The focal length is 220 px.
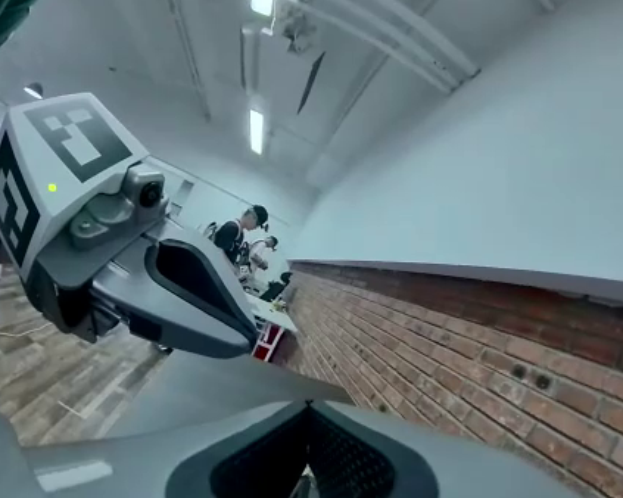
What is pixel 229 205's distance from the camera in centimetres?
458.3

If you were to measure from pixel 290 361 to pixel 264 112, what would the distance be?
322.8 cm

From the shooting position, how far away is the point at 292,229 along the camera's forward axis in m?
4.731

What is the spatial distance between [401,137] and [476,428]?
2.059m

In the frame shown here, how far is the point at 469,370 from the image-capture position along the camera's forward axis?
530 millimetres

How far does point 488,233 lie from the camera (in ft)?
1.961

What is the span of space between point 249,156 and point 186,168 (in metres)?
1.356

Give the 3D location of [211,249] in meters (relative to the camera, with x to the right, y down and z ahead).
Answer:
(-0.079, -0.001, 0.170)

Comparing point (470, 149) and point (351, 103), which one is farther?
point (351, 103)

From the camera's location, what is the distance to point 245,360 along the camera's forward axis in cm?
85.4

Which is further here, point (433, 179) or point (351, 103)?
point (351, 103)

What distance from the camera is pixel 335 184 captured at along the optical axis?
362.6 cm

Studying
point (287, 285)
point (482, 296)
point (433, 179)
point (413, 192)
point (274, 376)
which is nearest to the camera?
point (482, 296)

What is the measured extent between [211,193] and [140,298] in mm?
5007

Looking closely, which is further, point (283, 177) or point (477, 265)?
point (283, 177)

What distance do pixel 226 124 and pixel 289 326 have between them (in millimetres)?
4376

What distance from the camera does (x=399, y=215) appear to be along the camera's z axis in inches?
47.47

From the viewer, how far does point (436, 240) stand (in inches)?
32.14

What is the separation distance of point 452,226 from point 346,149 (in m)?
2.836

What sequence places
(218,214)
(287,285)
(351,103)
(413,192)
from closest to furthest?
1. (413,192)
2. (351,103)
3. (287,285)
4. (218,214)

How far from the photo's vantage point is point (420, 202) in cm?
106.8

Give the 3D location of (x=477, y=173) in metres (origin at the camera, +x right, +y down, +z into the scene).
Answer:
(0.652, -0.328, 0.769)

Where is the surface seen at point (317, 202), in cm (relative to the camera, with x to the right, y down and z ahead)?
(11.6, -92.7, 448.1)
